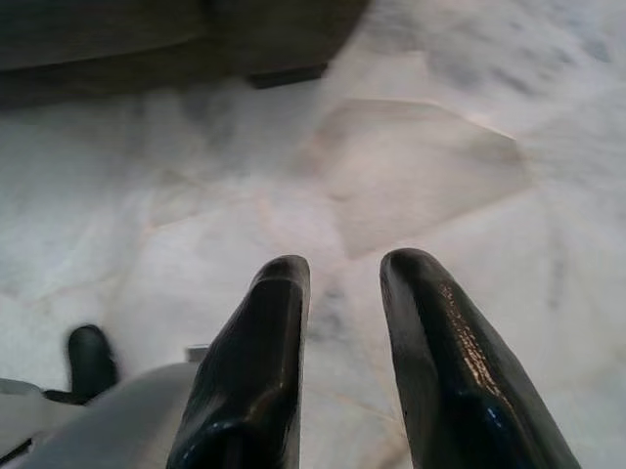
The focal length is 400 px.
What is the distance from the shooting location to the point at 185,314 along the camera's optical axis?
2.099ft

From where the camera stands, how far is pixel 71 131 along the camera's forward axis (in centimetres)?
75.8

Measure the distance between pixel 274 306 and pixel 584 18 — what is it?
1063 millimetres

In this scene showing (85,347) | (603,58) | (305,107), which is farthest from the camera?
(603,58)

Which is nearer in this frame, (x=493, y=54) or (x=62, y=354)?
(x=62, y=354)

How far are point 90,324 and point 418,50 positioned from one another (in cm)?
78.7

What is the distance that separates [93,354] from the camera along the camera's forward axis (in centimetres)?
60.3

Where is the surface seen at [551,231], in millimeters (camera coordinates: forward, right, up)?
(693, 426, 0)

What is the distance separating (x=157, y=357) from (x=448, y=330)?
0.66 m

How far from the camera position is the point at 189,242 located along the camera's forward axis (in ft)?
2.14

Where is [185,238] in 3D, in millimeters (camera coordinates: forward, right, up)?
(654, -209, -14)

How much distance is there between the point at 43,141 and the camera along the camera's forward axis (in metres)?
0.77

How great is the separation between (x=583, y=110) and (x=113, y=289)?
961mm

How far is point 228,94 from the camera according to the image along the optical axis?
711 mm

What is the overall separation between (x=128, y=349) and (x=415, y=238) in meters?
0.50

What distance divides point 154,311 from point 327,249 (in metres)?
0.30

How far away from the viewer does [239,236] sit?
2.151 ft

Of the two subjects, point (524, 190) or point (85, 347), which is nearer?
point (85, 347)

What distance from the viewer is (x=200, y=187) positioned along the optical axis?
2.189 feet

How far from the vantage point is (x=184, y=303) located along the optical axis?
0.64 m

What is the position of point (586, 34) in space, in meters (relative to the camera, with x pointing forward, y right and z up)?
(0.825, 0.581, 0.415)

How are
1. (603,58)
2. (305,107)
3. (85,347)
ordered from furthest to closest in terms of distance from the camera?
1. (603,58)
2. (305,107)
3. (85,347)

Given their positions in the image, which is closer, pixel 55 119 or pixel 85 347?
pixel 85 347
